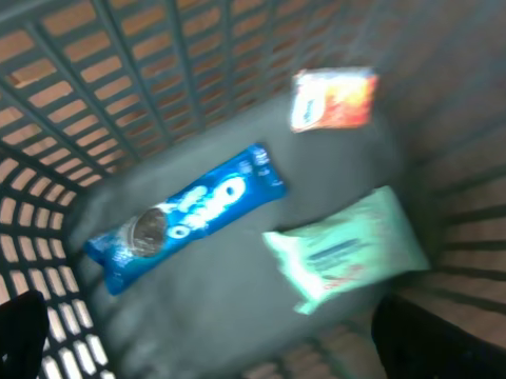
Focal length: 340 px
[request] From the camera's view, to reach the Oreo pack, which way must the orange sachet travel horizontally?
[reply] Left
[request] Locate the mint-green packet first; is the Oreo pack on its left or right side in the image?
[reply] Left
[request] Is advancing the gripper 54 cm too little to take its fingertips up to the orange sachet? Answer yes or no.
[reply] No
